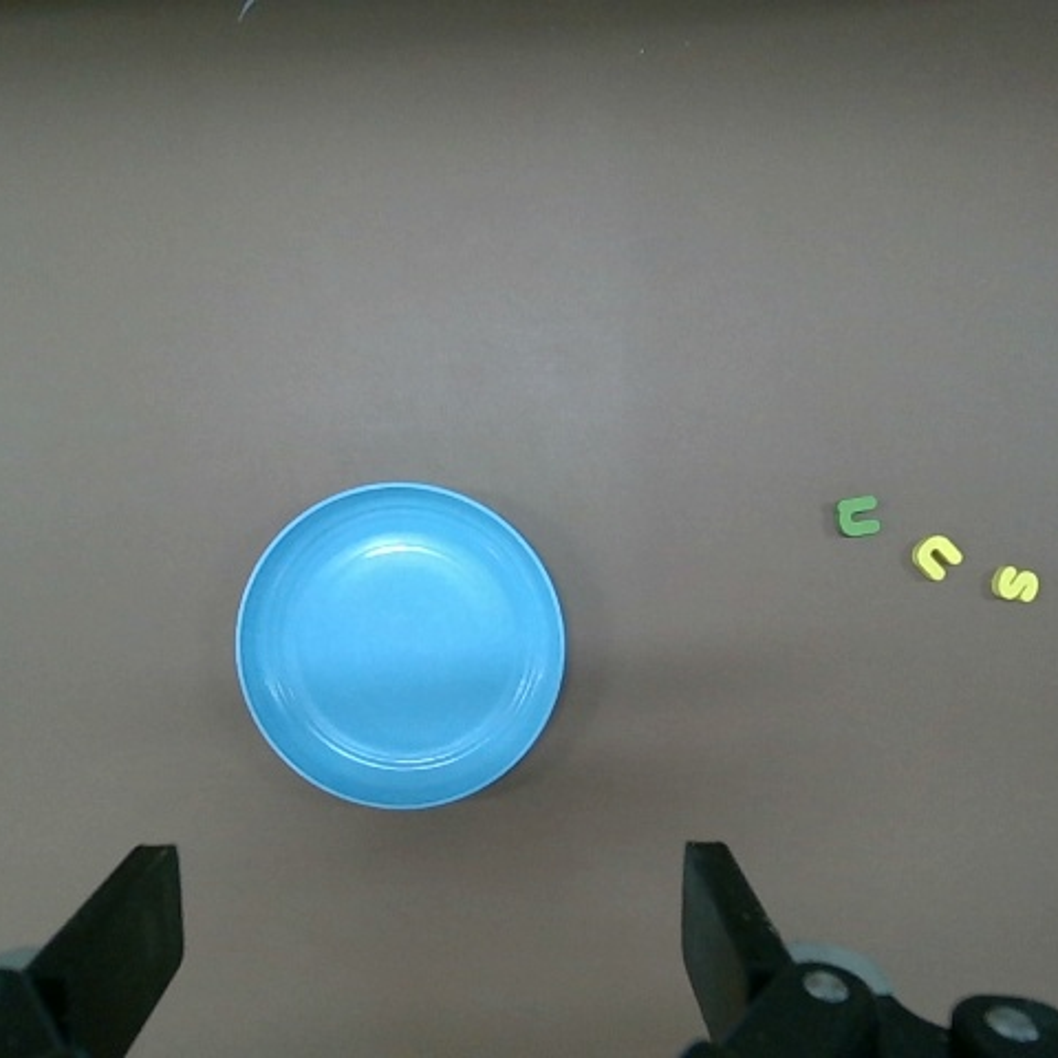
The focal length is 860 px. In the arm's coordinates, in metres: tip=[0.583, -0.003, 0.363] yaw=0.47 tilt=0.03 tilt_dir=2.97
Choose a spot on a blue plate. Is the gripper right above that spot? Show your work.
Blue plate: pixel (402, 646)
Going straight down, the gripper lands at: (487, 599)
Offset right in the picture ≈ -0.054 m
Offset up in the picture ≈ -0.029 m
Picture right, in the arm's axes = (cos(yaw), sin(yaw)) = (cos(0.47), sin(0.47)) = (0.892, 0.453)
Picture up, in the arm's axes = (-sin(yaw), cos(yaw)) = (-0.453, 0.892)
Move = offset right × picture right + offset up × picture up = -0.054 × (0.892, 0.453) + (-0.029) × (-0.453, 0.892) = (-0.035, -0.050) m
Target = tip + move = (0.583, -0.003) + (-0.035, -0.050) = (0.548, -0.053) m
Distance to move = √((-0.035)² + (-0.050)²) = 0.061 m
Lined up (within 0.02 m)? 0.061 ≥ 0.02, so no
